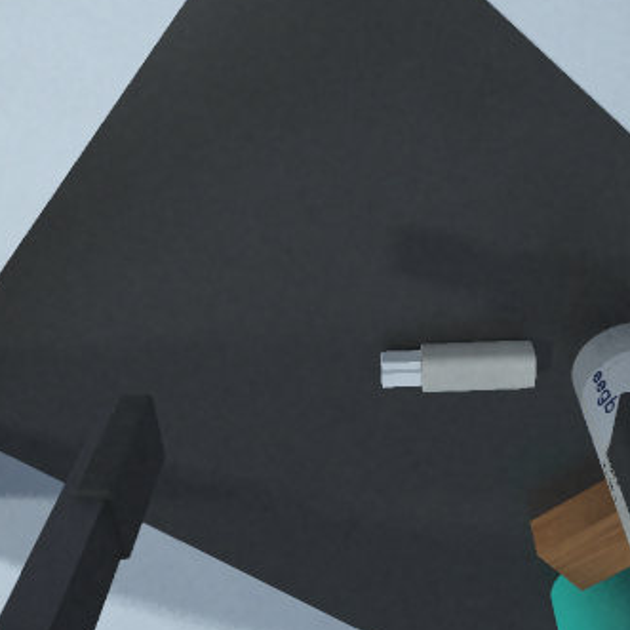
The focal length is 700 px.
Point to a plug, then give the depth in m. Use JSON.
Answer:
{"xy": [461, 366], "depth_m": 0.255}

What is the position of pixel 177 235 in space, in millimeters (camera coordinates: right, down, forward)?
(-47, -29, 249)

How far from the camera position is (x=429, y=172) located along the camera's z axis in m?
0.226

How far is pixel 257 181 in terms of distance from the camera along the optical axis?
0.234 meters

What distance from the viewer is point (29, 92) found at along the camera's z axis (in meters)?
0.223

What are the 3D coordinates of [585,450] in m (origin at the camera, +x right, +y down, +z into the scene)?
(0.114, 0.057, 0.293)

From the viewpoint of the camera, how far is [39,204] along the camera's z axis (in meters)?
0.246

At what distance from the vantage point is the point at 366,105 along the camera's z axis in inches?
8.46

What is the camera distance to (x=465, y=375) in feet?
0.843

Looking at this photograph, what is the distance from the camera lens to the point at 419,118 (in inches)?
8.49

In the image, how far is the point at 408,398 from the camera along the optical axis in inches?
11.19
